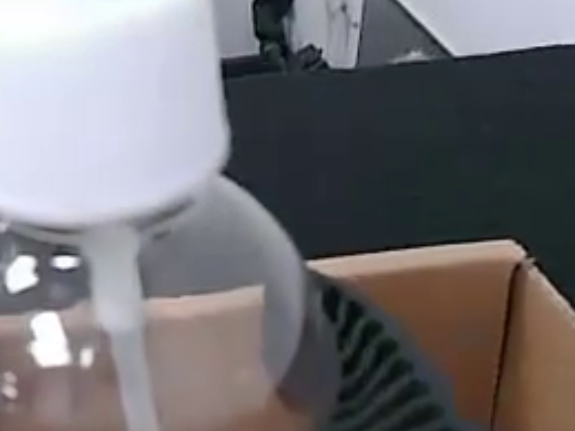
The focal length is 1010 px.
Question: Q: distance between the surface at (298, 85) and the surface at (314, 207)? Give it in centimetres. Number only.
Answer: 6.6

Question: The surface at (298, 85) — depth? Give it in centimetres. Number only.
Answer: 31.7

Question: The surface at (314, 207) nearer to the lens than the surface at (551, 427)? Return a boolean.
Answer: false

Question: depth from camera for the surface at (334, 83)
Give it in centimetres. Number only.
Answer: 31.8

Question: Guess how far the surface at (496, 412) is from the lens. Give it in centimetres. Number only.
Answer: 18.0

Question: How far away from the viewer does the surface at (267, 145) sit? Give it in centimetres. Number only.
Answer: 28.8

